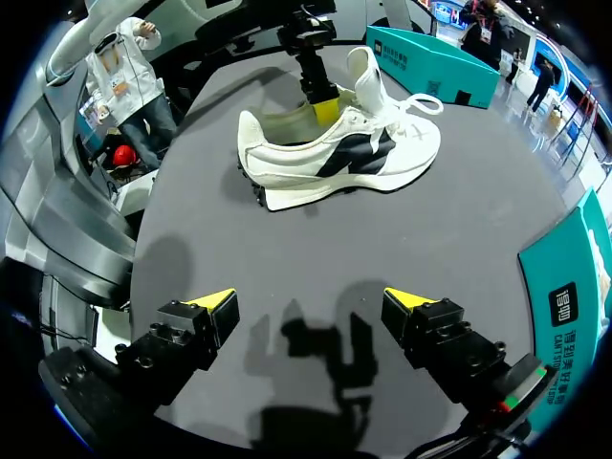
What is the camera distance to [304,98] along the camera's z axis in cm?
40.4

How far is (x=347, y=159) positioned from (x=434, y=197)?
146 millimetres

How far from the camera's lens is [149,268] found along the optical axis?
240 mm

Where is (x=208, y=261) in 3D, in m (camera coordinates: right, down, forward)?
(-0.129, 0.052, 0.238)

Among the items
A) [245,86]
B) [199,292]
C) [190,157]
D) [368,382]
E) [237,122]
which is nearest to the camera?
[368,382]

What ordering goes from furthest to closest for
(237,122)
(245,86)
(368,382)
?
(245,86)
(237,122)
(368,382)

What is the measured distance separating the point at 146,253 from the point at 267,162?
0.258 metres

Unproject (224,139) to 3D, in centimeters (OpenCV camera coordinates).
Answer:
(-16.9, -16.6, 36.1)

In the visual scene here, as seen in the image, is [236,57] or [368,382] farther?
[236,57]

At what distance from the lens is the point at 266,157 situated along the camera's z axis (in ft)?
0.638

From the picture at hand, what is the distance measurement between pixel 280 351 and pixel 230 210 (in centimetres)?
19.4

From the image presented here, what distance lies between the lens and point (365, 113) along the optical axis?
0.179m

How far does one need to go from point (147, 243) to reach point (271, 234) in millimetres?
228

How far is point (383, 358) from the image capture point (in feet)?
0.536

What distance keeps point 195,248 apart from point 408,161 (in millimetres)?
310

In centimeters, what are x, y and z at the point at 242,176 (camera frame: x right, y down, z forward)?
(-10.3, -7.0, 30.2)

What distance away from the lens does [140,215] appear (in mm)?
611

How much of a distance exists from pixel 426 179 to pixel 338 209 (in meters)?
0.147

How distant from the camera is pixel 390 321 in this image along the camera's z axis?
0.093 metres

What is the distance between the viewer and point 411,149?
0.749 feet

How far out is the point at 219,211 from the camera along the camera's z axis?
0.898 ft

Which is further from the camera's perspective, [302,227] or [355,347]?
[302,227]

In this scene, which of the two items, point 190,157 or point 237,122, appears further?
point 237,122
